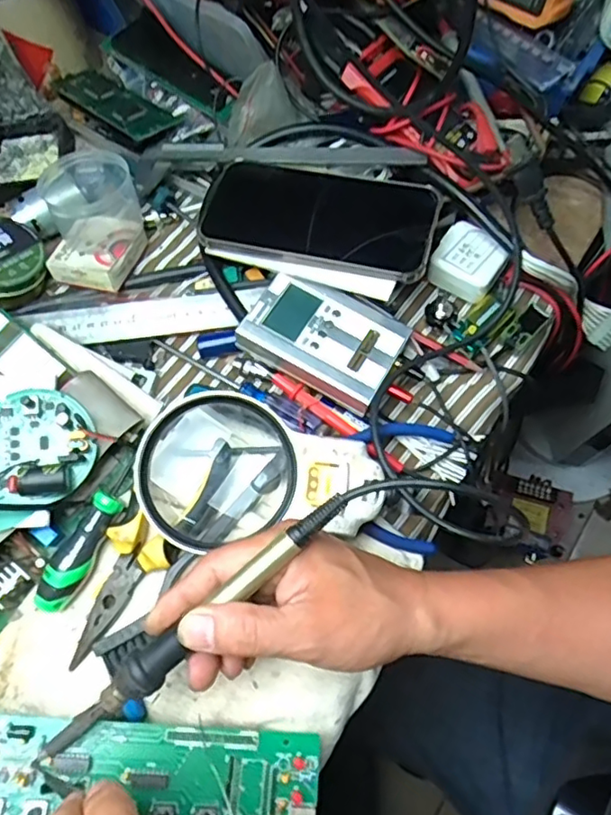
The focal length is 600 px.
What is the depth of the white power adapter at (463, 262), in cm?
43.9
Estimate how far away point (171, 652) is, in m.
0.296
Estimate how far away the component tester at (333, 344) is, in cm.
41.9
